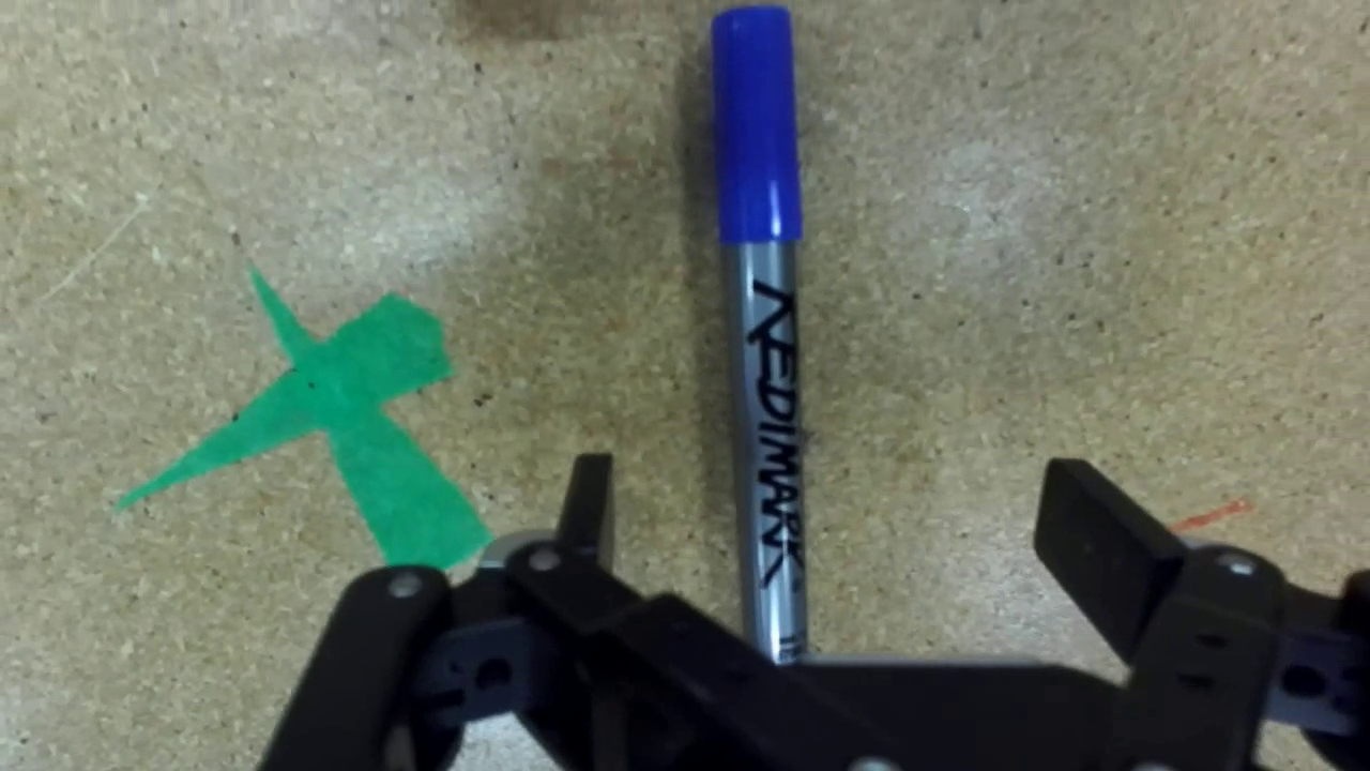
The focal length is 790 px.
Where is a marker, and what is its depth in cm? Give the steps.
Location: (754, 49)
Edges: (729, 336), (796, 333)
Size in pixels = sqrt((796 - 729)^2 + (336 - 333)^2) = 67 px
Actual size ≈ 1.4 cm
Distance = focal length * actual size / size in pixels = 790 * 1.4 / 67 = 16.5 cm
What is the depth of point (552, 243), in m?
0.166
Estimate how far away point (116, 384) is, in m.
0.160
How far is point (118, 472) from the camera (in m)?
0.163
